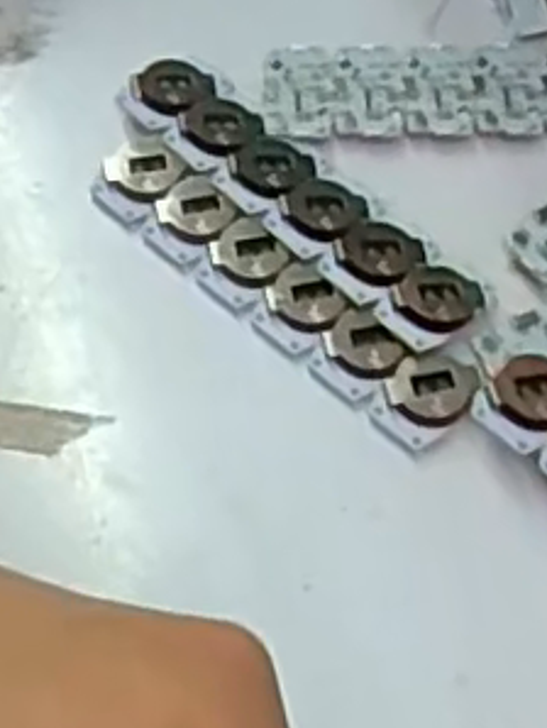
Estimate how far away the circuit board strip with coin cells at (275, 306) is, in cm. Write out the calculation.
Opposite edges: (124, 142), (470, 413)
Actual size: about 10.3 cm
Size in pixels = sqrt((470 - 124)^2 + (413 - 142)^2) = 439 px
Focal length: about 1380 px
Distance from the camera = focal length * actual size / size in pixels = 1380 * 10.3 / 439 = 32.4 cm
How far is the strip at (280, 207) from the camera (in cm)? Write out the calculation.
Opposite edges: (126, 85), (470, 327)
Actual size: about 10.3 cm
Size in pixels = sqrt((470 - 126)^2 + (327 - 85)^2) = 421 px
Distance from the camera = focal length * actual size / size in pixels = 1380 * 10.3 / 421 = 33.8 cm
